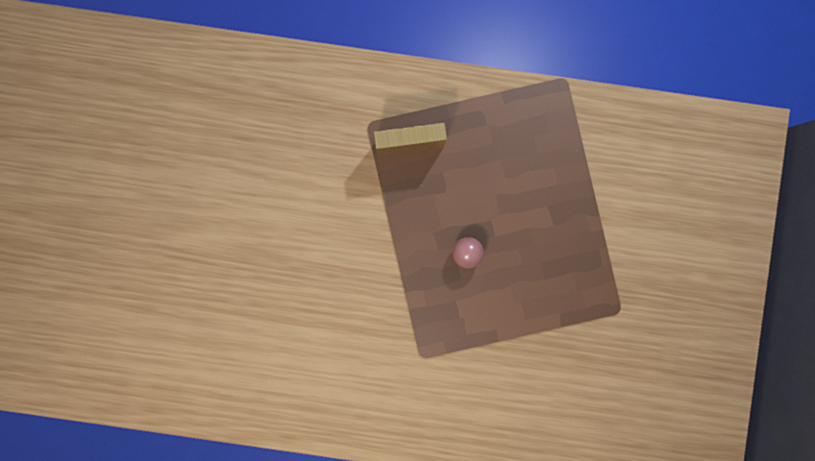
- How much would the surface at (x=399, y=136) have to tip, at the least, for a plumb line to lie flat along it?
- 90°
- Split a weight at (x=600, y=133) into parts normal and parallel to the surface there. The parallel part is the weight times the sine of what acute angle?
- 0°
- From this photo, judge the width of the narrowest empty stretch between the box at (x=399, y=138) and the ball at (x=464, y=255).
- 13.1 cm
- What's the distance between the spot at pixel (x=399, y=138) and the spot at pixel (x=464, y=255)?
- 17.9 cm
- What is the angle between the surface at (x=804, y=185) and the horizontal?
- 90°
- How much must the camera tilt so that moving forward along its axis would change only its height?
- 1°
